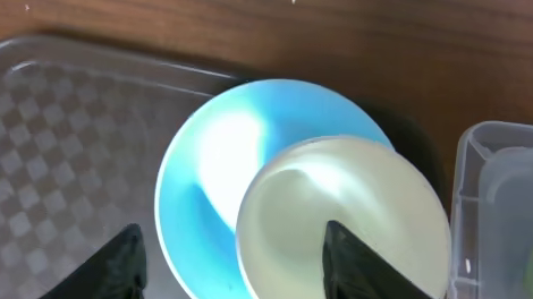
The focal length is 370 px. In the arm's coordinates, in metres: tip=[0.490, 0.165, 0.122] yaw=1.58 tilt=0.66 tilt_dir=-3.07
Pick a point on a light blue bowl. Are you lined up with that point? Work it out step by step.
Light blue bowl: at (269, 114)
Spot straight below the gripper: (231, 241)
Error right in the picture: about 0.018 m
Error up in the picture: about 0.059 m
Picture right, in the arm's axes = (cos(yaw), sin(yaw)) = (cos(1.58), sin(1.58)) = (-0.009, 1.000)
Picture up, in the arm's axes = (-sin(yaw), cos(yaw)) = (-1.000, -0.009)
Move = error right * picture right + error up * picture up = 0.018 * (-0.009, 1.000) + 0.059 * (-1.000, -0.009) = (-0.059, 0.017) m
New position = tip + move = (0.490, 0.165) + (-0.059, 0.017) = (0.431, 0.182) m
Length of the move = sqrt((-0.059)^2 + 0.017^2) = 0.061 m
Lined up (within 0.02 m)? 0.061 >= 0.02, so no
